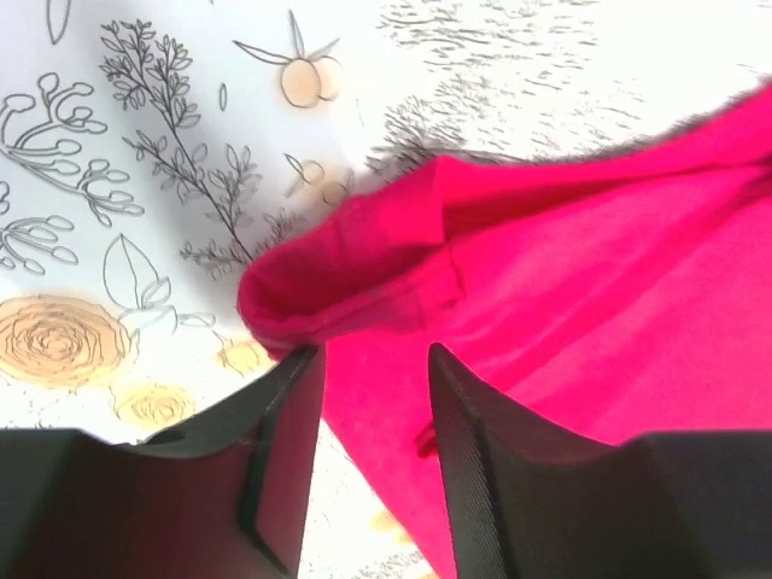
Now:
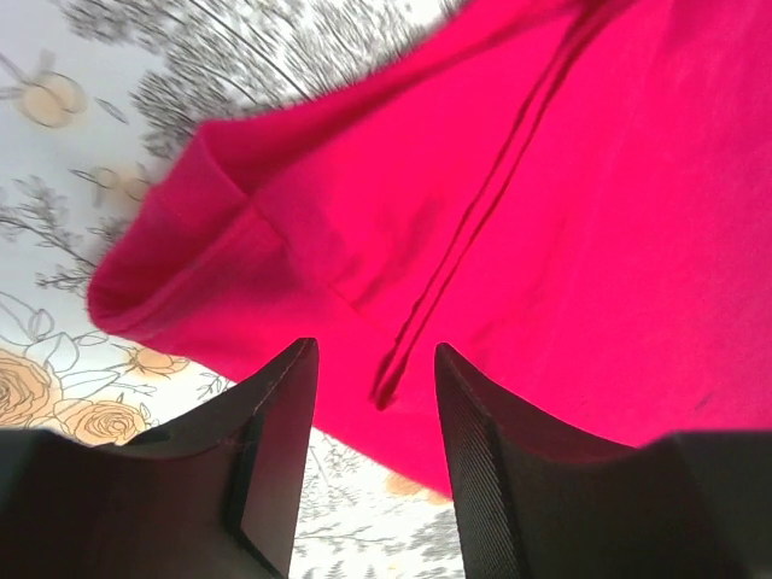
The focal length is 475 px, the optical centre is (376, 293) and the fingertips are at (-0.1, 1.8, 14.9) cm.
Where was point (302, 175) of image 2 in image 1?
[501, 236]
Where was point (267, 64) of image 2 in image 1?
[515, 119]
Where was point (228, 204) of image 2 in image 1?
[421, 241]
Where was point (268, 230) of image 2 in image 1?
[452, 281]
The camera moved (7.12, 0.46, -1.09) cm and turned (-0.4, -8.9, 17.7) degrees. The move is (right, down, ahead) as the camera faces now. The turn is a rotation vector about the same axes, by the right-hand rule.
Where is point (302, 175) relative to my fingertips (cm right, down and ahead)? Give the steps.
Same point in image 1: (501, 236)
Lens distortion: small
Without the rotation = (501, 236) rotated by (0.4, 8.9, -17.7) degrees = (557, 181)
Parallax in x = 557 − 302 = 255 px
Pixels from centre = 557 − 376 = 181 px
Depth = (focal length × move right − pixels from centre × move ahead) / parallax = (475 × 7.12 − 181 × (-1.09)) / 255 = (3382 − (-197.29)) / 255 = 3579.29 / 255 = 14.0 cm
Right of the camera = (x − centre x) × depth / focal length = (302 − 376) × 14.0 / 475 = -2.2 cm
Down from the camera = (y − centre y) × depth / focal length = (175 − 293) × 14.0 / 475 = -3.5 cm
Offset = (right, down, depth) − fingertips = (-2.2, -3.5, 14.0) − (-0.1, 1.8, 14.9) = (-2.1, -5.3, -0.9) cm
Between the fingers? no
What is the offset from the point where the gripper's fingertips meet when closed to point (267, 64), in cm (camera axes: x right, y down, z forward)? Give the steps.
Same point in image 1: (515, 119)
Lens distortion: small
Without the rotation = (515, 119) rotated by (0.4, 8.9, -17.7) degrees = (534, 59)
Parallax in x = 534 − 267 = 267 px
Pixels from centre = 534 − 376 = 158 px
Depth = (focal length × move right − pixels from centre × move ahead) / parallax = (475 × 7.12 − 158 × (-1.09)) / 267 = (3382 − (-172.22)) / 267 = 3554.22 / 267 = 13.3 cm
Right of the camera = (x − centre x) × depth / focal length = (267 − 376) × 13.3 / 475 = -3.1 cm
Down from the camera = (y − centre y) × depth / focal length = (64 − 293) × 13.3 / 475 = -6.4 cm
Offset = (right, down, depth) − fingertips = (-3.1, -6.4, 13.3) − (-0.1, 1.8, 14.9) = (-3.0, -8.2, -1.6) cm
Between the fingers? no
